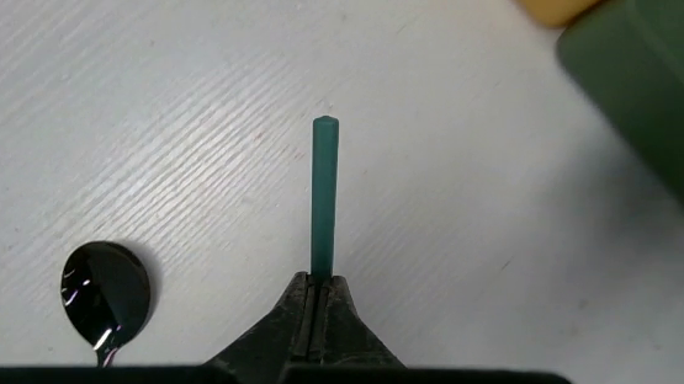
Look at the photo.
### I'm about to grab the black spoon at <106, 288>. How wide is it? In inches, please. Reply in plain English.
The black spoon at <106, 288> has a width of 1.6 in.

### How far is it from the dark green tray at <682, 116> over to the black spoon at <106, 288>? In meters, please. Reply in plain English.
Straight-line distance, the dark green tray at <682, 116> to the black spoon at <106, 288>: 0.285 m.

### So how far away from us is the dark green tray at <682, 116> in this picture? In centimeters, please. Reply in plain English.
The dark green tray at <682, 116> sits 23.5 cm from the camera.

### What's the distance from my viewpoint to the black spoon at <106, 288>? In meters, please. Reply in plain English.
In camera coordinates, the black spoon at <106, 288> has a depth of 0.214 m.

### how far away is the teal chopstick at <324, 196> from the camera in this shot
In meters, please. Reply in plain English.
The teal chopstick at <324, 196> is at a depth of 0.139 m.

